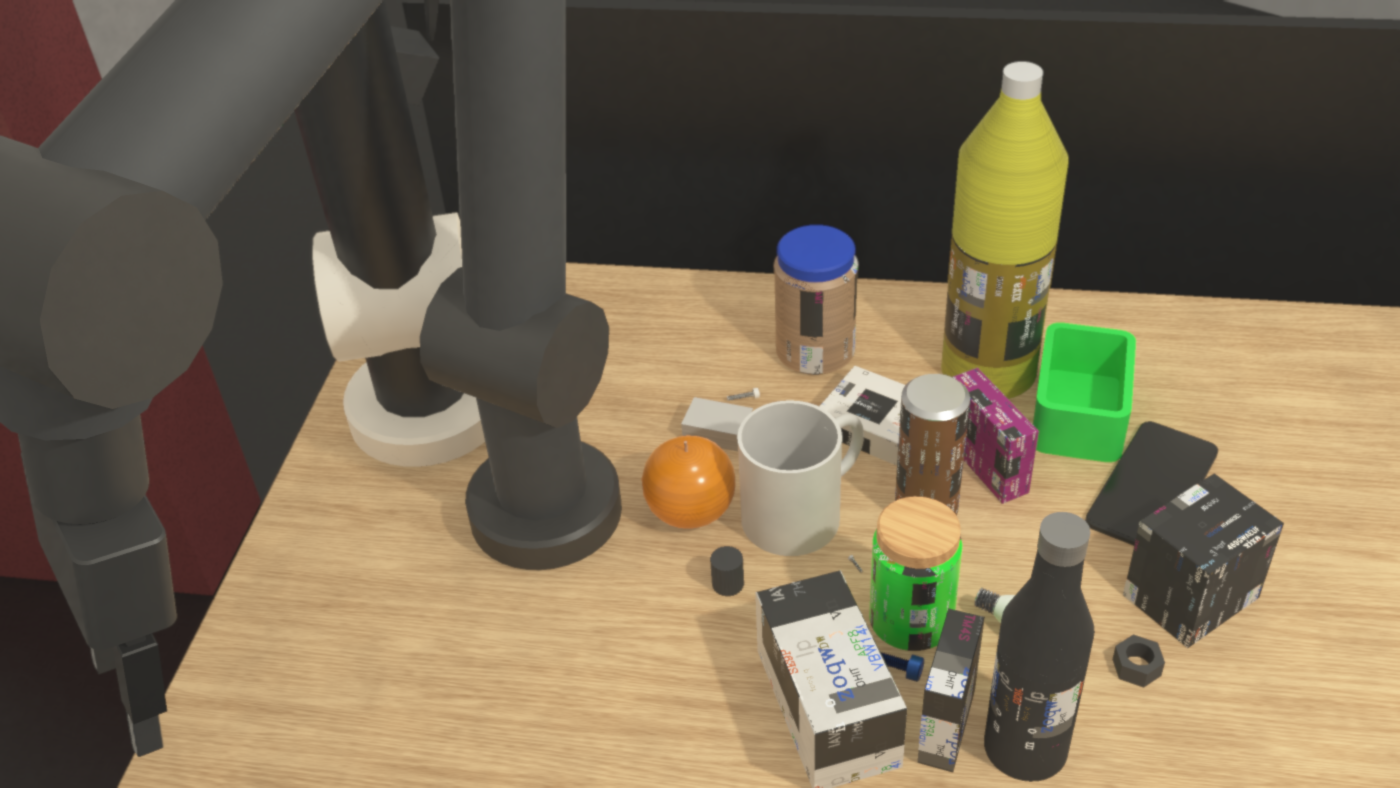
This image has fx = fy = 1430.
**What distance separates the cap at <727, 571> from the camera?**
Estimated at 112.2 cm.

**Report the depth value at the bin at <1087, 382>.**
130.2 cm.

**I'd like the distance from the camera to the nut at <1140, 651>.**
107.4 cm, roughly.

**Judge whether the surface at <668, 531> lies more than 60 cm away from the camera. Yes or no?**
yes

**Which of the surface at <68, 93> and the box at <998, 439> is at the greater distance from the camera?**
The surface at <68, 93> is deeper.

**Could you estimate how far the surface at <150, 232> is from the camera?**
The depth is 61.8 cm.

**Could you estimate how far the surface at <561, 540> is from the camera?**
Maybe 115.1 cm.

